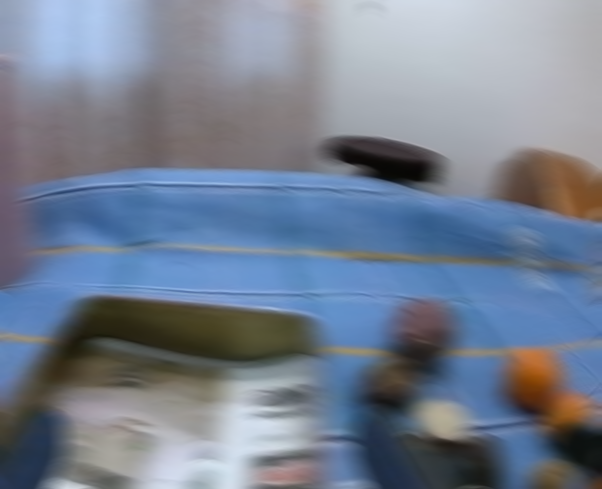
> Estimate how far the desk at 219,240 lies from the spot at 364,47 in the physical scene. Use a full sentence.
The estimated distance from the desk at 219,240 to the spot at 364,47 is 95.0 inches.
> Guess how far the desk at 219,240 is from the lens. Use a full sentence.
From the look of it, the desk at 219,240 is 16.8 inches from the camera.
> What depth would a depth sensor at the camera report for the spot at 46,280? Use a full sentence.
The z-distance from the camera to the spot at 46,280 is 13.2 inches.
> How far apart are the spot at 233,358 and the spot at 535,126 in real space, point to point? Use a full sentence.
The vector from the spot at 233,358 to the spot at 535,126 has a length of 103.5 inches.
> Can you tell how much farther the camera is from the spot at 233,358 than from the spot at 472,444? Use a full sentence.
The depth gap between the spot at 472,444 and the farther spot at 233,358 is 2.9 inches.
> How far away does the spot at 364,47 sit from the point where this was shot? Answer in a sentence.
The distance between the camera and the spot at 364,47 comes out to 96.2 inches.
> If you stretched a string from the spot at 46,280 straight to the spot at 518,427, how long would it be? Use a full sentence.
The distance from the spot at 46,280 to the spot at 518,427 is 16.0 inches.
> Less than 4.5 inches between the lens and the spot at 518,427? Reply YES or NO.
NO
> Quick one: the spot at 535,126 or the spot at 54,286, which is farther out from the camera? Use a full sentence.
Depth comparison of the spot at 54,286 and the spot at 535,126: the farther is the spot at 535,126.
